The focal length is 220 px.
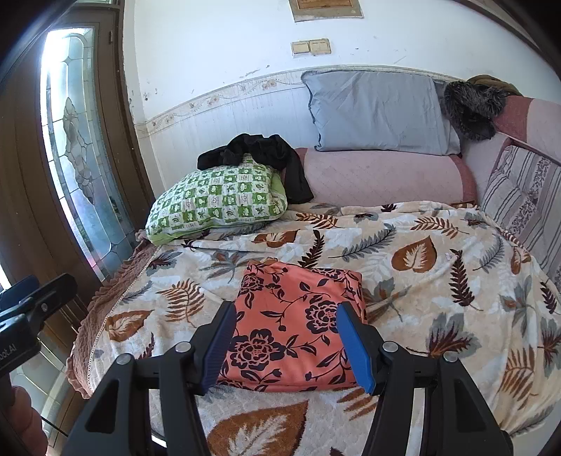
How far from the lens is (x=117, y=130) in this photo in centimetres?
79.0

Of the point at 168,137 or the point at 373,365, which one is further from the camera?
the point at 168,137

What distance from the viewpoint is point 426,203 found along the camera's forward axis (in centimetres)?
64.2

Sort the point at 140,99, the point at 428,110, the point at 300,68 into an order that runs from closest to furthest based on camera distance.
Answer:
1. the point at 428,110
2. the point at 300,68
3. the point at 140,99

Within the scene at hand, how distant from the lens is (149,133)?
39.25 inches

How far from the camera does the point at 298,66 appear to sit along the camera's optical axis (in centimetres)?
71.4

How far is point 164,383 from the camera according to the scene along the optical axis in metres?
0.056

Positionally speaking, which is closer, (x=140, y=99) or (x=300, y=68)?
(x=300, y=68)

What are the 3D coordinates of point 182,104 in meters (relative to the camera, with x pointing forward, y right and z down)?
(0.883, -0.551, -0.774)

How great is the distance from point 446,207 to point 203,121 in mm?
1178

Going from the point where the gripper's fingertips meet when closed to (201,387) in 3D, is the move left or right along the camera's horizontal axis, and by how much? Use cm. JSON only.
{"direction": "left", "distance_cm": 3.1}

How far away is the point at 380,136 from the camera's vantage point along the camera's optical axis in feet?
2.309

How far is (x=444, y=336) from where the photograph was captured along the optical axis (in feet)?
0.917

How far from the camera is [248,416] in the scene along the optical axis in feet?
0.779

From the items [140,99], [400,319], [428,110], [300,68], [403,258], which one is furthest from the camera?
[140,99]

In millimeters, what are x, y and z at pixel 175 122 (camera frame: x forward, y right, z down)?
(946, -614, -704)

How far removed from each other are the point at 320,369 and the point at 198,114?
1.194m

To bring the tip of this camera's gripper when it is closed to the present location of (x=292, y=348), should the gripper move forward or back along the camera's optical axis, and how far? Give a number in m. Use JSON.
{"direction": "forward", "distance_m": 0.153}

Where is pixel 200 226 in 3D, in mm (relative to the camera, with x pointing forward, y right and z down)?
(675, -280, -71)

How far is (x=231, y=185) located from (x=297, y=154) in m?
0.289

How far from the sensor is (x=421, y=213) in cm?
62.9

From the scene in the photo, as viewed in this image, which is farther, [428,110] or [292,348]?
[428,110]

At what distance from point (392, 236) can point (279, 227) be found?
349 millimetres

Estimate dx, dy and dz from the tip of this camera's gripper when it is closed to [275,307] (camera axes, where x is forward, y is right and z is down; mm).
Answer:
(221, -16, 63)

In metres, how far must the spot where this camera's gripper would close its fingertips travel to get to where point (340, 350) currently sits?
0.181

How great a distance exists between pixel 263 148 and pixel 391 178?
1.562 ft

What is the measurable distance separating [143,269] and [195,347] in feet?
2.222
